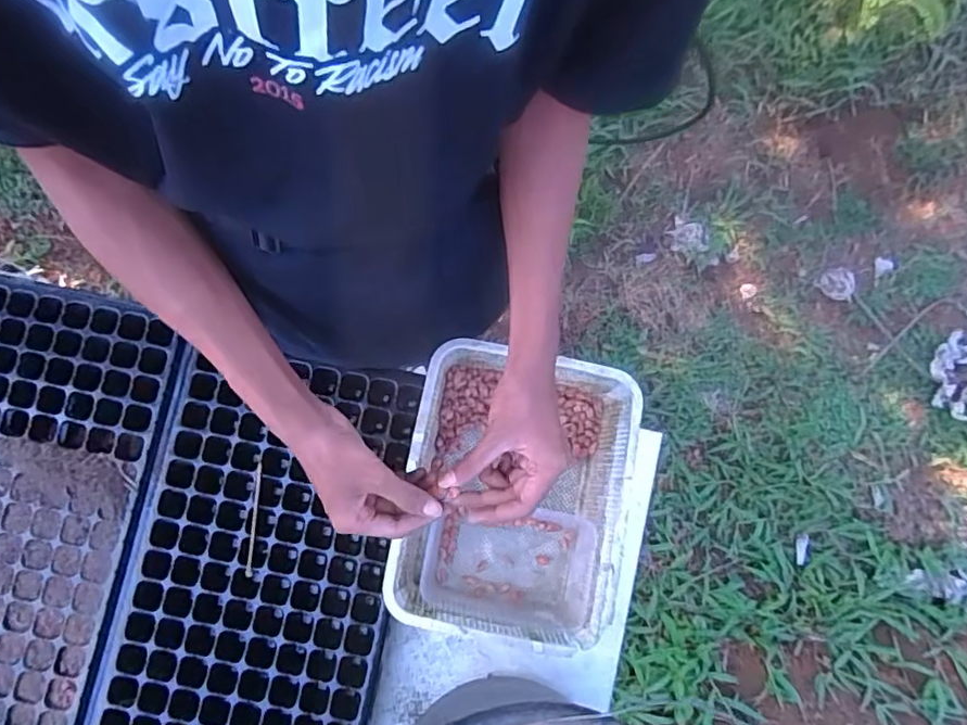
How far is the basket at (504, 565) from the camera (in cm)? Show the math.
Edges: (562, 358), (515, 641)
Physical span ≈ 29.9 cm
Span in pixels = √((562 − 515)² + (641 − 358)²) = 287 px
Focal length ≈ 610 px
Depth = focal length × physical span ÷ span in pixels = 610 × 29.9 ÷ 287 = 63.6 cm
